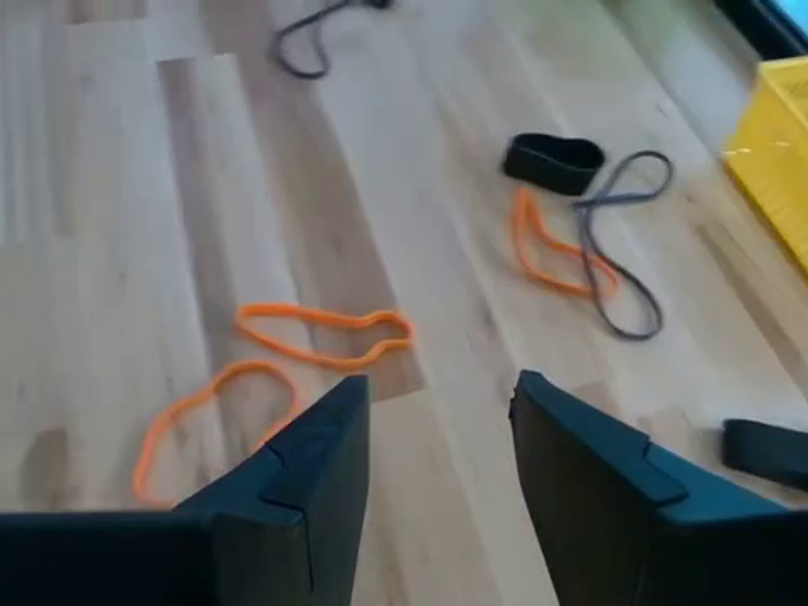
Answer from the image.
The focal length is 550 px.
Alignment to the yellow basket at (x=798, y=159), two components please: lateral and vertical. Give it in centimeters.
19.8 centimetres to the right, 2.7 centimetres up.
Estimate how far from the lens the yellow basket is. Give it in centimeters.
28.2 centimetres.
